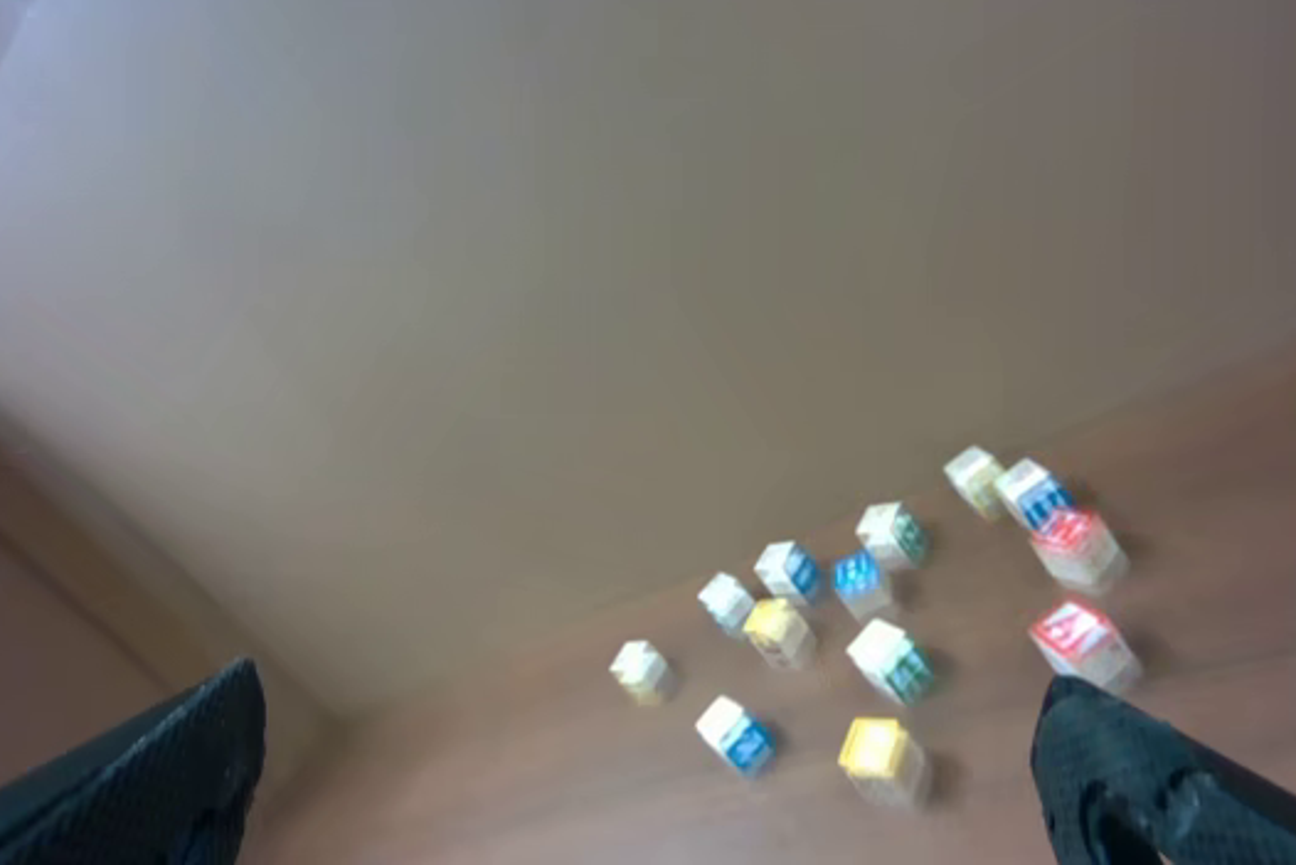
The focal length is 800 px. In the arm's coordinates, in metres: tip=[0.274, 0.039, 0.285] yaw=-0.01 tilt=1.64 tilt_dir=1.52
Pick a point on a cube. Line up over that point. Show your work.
Cube: at (1077, 634)
Where the gripper would land: below the image
Offset right in the image ~ 0.073 m
Offset up in the image ~ 0.267 m
Image right, in the arm's axes = (cos(yaw), sin(yaw)) = (cos(-0.01), sin(-0.01)) = (1.000, -0.010)
Image up, in the arm's axes = (-sin(yaw), cos(yaw)) = (0.010, 1.000)
Move = offset right * image right + offset up * image up = 0.073 * (1.000, -0.010) + 0.267 * (0.010, 1.000) = (0.076, 0.266) m
Target = tip + move = (0.274, 0.039) + (0.076, 0.266) = (0.350, 0.305) m
Distance to move = sqrt(0.076**2 + 0.266**2) = 0.277 m
Lined up to begin with (within 0.02 m)? 0.277 >= 0.02, so no
